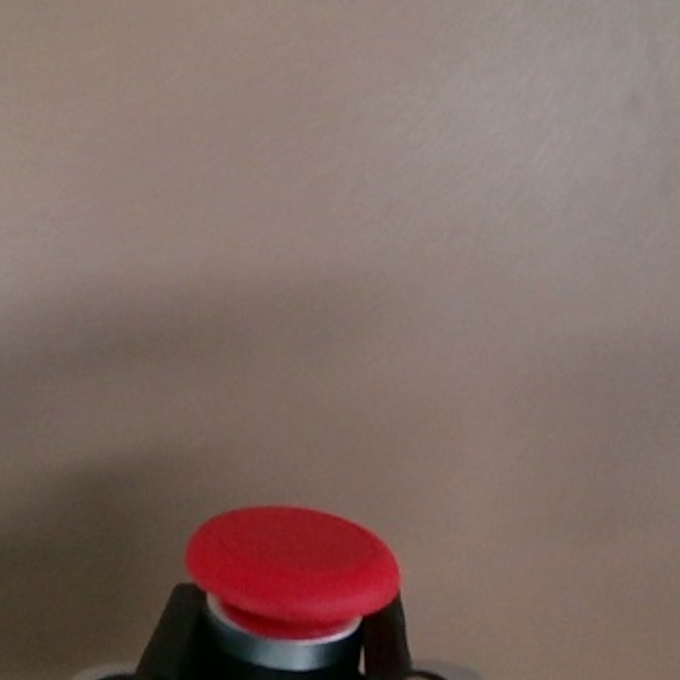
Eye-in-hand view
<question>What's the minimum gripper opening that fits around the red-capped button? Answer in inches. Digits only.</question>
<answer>1.4</answer>
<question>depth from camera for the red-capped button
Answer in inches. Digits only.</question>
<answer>5.3</answer>
